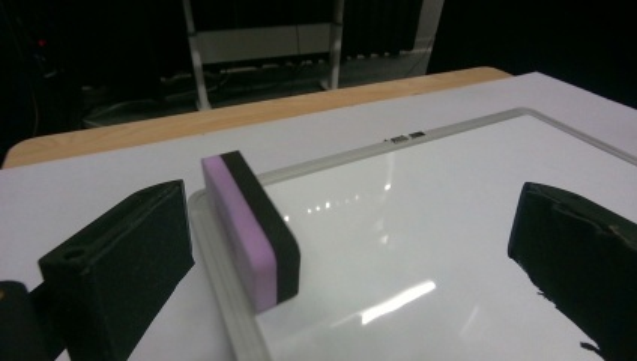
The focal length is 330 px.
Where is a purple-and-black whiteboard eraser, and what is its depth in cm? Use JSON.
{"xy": [266, 253], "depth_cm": 16.9}
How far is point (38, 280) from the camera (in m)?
0.215
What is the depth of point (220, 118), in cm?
42.9
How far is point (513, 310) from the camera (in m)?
0.207
